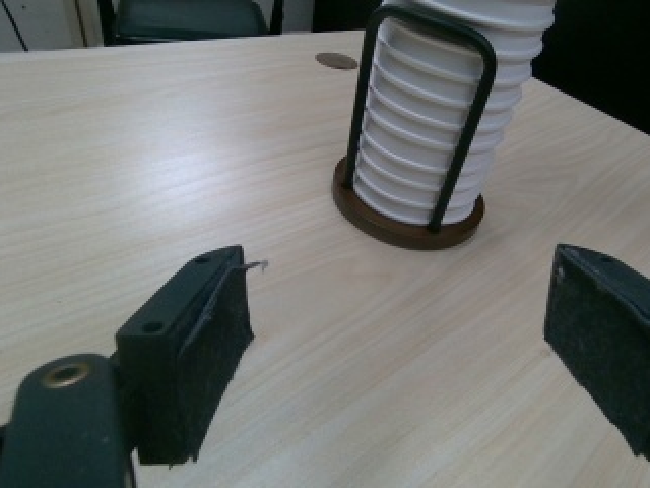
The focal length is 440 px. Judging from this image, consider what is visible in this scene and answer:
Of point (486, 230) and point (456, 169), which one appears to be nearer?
point (456, 169)

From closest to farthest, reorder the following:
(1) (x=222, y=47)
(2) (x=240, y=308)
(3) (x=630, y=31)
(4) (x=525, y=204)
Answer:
(2) (x=240, y=308) → (4) (x=525, y=204) → (1) (x=222, y=47) → (3) (x=630, y=31)

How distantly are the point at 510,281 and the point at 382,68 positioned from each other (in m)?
0.147

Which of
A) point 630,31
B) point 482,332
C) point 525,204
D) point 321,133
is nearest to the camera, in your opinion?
point 482,332

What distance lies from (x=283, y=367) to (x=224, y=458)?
0.150ft

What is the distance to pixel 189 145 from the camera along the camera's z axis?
12.84 inches

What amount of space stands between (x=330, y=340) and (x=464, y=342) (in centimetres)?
7.1

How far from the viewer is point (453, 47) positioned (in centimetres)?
20.2

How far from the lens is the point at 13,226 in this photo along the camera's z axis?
245 millimetres

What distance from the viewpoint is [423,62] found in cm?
21.3

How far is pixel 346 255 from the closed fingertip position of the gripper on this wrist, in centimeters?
15.1

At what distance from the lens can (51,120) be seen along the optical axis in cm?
32.4

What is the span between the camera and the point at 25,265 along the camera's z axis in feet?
0.745

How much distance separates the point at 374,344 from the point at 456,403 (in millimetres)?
47

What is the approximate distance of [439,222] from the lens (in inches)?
10.45

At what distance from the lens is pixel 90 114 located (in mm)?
337

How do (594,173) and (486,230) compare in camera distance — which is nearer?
(486,230)

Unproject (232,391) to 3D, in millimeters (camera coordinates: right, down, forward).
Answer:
(-39, 63, 192)

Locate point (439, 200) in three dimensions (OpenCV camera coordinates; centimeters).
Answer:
(6.7, -2.6, 25.5)

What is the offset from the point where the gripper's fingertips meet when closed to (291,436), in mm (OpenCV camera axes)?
(-31, 71, 68)

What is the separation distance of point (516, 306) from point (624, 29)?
671 mm

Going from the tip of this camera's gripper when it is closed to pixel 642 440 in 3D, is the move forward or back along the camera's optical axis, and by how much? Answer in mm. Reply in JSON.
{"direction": "back", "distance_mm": 45}

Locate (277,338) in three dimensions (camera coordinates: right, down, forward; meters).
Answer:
(-0.023, 0.045, 0.214)

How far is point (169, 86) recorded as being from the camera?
0.388 metres

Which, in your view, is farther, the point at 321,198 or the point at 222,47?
the point at 222,47

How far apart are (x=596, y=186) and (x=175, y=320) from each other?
40.4cm

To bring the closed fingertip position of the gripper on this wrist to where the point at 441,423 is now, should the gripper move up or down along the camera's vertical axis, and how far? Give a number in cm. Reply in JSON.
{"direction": "down", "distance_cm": 7.2}
